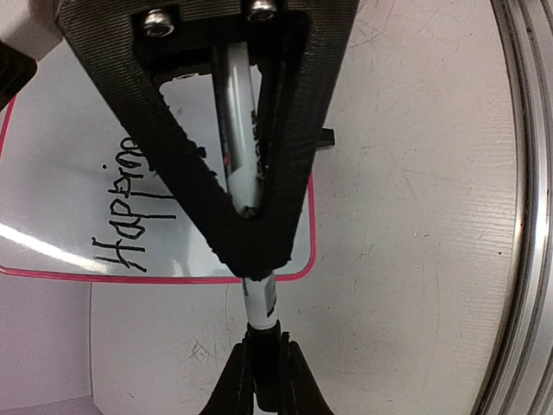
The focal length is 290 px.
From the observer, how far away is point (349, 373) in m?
0.253

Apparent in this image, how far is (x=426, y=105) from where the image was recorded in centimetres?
25.0

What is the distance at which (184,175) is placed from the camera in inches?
2.43

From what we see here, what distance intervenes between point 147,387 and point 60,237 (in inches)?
15.02

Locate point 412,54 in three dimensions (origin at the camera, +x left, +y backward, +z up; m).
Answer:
(-0.154, -0.262, 0.159)

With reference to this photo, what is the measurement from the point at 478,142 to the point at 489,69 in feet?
0.268

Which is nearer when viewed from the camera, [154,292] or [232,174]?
[232,174]

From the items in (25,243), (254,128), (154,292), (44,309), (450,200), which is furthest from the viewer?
(44,309)

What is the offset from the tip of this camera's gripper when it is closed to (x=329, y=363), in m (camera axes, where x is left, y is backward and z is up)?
(-0.062, -0.173, -0.113)

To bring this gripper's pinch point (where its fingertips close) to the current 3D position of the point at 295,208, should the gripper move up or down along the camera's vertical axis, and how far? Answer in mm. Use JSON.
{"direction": "up", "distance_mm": 50}

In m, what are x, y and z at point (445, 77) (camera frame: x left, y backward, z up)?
(-0.177, -0.241, 0.125)

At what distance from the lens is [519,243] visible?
0.187 metres

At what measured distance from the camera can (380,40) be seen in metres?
0.283

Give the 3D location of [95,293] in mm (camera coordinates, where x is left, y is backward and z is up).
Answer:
(385, -554, -202)

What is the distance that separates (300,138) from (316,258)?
0.798ft

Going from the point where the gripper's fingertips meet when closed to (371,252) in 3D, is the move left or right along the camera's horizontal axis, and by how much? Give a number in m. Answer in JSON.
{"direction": "right", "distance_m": 0.096}

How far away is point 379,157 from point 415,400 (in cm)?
24.2

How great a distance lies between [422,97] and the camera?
0.253 m

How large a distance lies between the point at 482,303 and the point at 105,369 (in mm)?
687

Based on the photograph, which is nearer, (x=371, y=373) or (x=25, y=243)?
(x=25, y=243)

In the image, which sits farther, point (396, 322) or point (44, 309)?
point (44, 309)

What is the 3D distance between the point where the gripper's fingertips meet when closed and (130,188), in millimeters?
180

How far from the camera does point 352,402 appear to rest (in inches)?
9.64

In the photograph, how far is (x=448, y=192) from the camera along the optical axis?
0.760 feet

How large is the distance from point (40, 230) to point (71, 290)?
0.493 metres

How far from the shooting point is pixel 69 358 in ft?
1.765

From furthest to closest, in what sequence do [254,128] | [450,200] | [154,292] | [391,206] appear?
[154,292]
[391,206]
[450,200]
[254,128]
